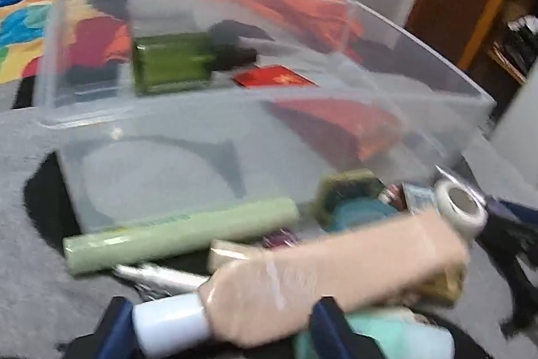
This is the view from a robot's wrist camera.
Input: Trimming one side off the image so that the white cap seen at [173, 325] is cut out, which side goes, the left or right?
Output: Left
Input: If this photo were converted to a disparity image with closer points shown lighter, which would be lighter, the white cap seen at [173, 325] or the green bottle seen at [173, 62]?
Output: The white cap
Input: Which of the pale green tube or the white cap seen at [173, 325] would a wiper moving upward from the image's bottom border reach sooner?
Output: The white cap
Input: To get the green bottle seen at [173, 62] sharp after focusing on the pale green tube, would the focus have to move farther out?
Output: Yes
